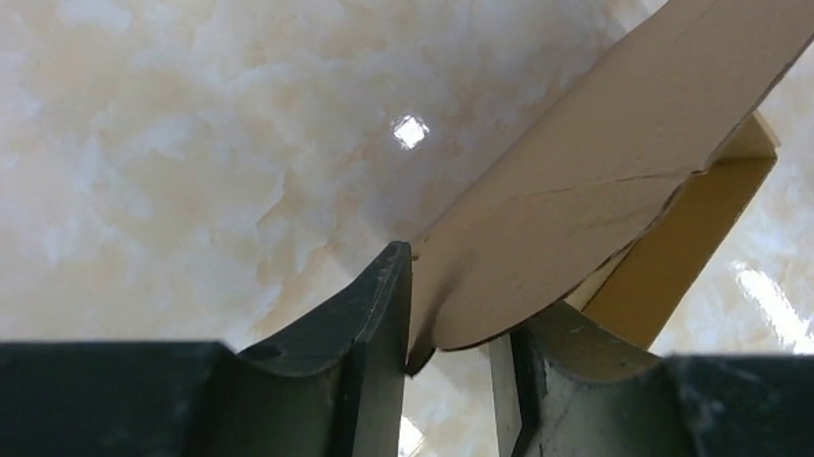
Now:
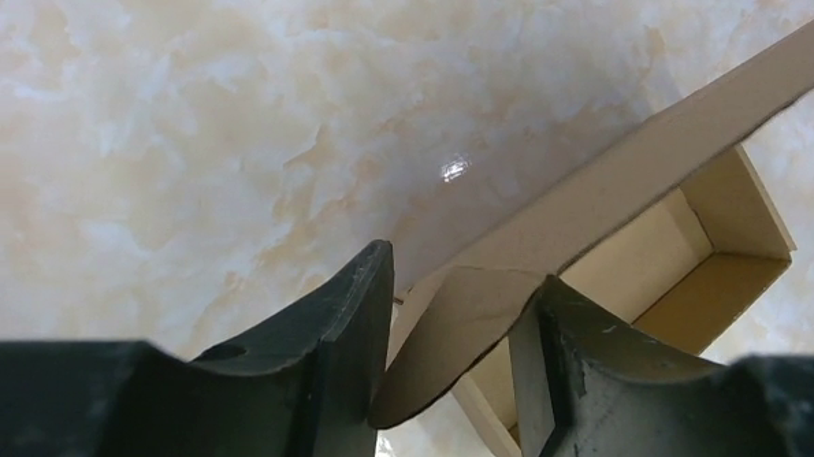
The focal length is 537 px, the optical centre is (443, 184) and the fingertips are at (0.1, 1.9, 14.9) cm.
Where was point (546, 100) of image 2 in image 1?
[511, 87]
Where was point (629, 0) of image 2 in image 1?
out of view
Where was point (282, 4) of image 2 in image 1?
[210, 48]
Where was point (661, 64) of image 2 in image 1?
[617, 21]
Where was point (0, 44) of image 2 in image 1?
out of view
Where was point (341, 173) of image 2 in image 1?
[318, 216]
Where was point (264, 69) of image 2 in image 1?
[208, 125]
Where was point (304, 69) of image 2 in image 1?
[252, 114]
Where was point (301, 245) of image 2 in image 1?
[296, 304]
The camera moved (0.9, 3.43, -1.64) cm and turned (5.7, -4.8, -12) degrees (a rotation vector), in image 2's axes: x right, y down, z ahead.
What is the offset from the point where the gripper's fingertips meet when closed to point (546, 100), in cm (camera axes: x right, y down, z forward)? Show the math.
Match in image 1: (511, 87)
Lens distortion: small
With the camera's turn undone = (511, 87) rotated by (-5.7, 4.8, 12) degrees = (569, 161)
Shift in y = 161 - 100 = 61 px
Pixels from centre = 161 - 184 = -23 px
Depth = (focal length × move down - pixels from centre × move ahead) / shift = (537 × 3.43 - (-23) × (-1.64)) / 61 = (1841.91 - 37.72) / 61 = 1804.19 / 61 = 29.6 cm
Right of the camera = (x - centre x) × depth / focal length = (546 - 443) × 29.6 / 537 = 5.7 cm
Down from the camera = (y - centre y) × depth / focal length = (100 - 184) × 29.6 / 537 = -4.6 cm
Offset = (right, down, depth) - fingertips = (5.7, -4.6, 29.6) - (0.1, 1.9, 14.9) = (5.6, -6.5, 14.7) cm
Between the fingers? no
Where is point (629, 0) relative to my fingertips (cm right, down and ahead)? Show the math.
Match in image 1: out of view, so can't triangulate
Depth ≈ 32.3 cm
Right of the camera ≈ 11.3 cm
Down from the camera ≈ -11.2 cm
Offset = (right, down, depth) - fingertips = (11.3, -11.2, 32.3) - (0.1, 1.9, 14.9) = (11.2, -13.1, 17.4) cm
Between the fingers? no
